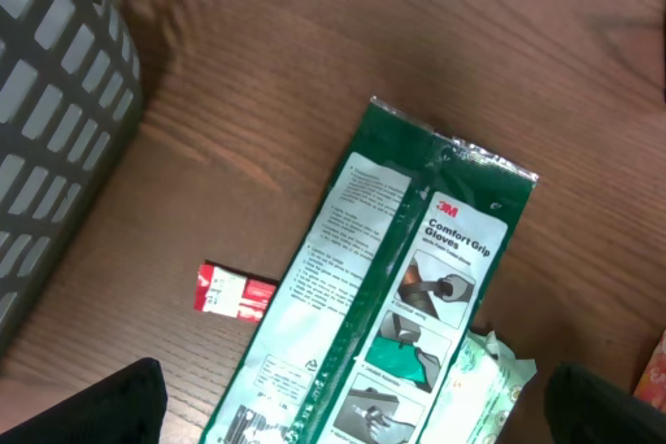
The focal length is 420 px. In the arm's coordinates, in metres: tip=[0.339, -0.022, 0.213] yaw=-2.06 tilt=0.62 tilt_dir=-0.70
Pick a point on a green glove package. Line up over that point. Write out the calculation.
Green glove package: pixel (330, 396)
Spot straight below the gripper: (307, 326)
Error right in the picture ~ 0.015 m
Error up in the picture ~ -0.046 m
Picture right, in the arm's axes = (cos(yaw), sin(yaw)) = (cos(-2.06), sin(-2.06)) = (-0.470, -0.883)
Picture up, in the arm's axes = (-sin(yaw), cos(yaw)) = (0.883, -0.470)
Move = error right * picture right + error up * picture up = 0.015 * (-0.470, -0.883) + (-0.046) * (0.883, -0.470) = (-0.048, 0.008) m
Goal = tip + move = (0.339, -0.022) + (-0.048, 0.008) = (0.291, -0.014) m
Length of the move = sqrt((-0.048)**2 + 0.008**2) = 0.049 m
Lined up already (within 0.02 m)? 0.049 >= 0.02, so no
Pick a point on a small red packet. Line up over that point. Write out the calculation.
Small red packet: pixel (235, 292)
Spot straight below the gripper: (307, 326)
Error right in the picture ~ -0.052 m
Error up in the picture ~ 0.022 m
Picture right, in the arm's axes = (cos(yaw), sin(yaw)) = (cos(-2.06), sin(-2.06)) = (-0.470, -0.883)
Picture up, in the arm's axes = (-sin(yaw), cos(yaw)) = (0.883, -0.470)
Move = error right * picture right + error up * picture up = -0.052 * (-0.470, -0.883) + 0.022 * (0.883, -0.470) = (0.044, 0.036) m
Goal = tip + move = (0.339, -0.022) + (0.044, 0.036) = (0.383, 0.014) m
Length of the move = sqrt(0.044**2 + 0.036**2) = 0.057 m
Lined up already (within 0.02 m)? 0.057 >= 0.02, so no
